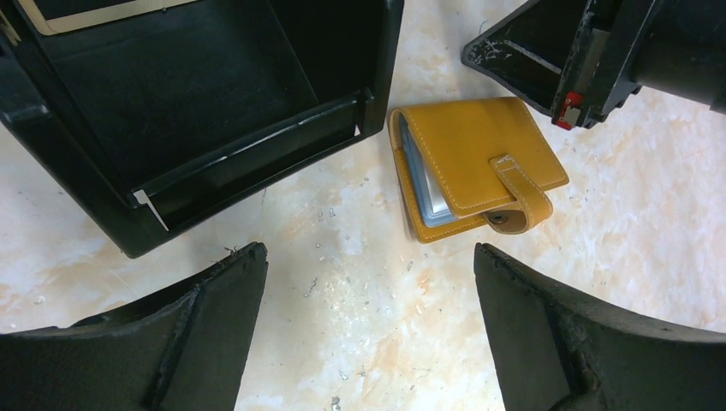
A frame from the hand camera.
How far does the card holder near (480, 153) lie from the point of view of this shot (cm)?
Answer: 21.3 centimeters
Say which is nearer to the lens: the point at (461, 289) or the point at (241, 306).
Answer: the point at (241, 306)
distance from camera to the point at (418, 382) (cm)?
Answer: 22.0 centimeters
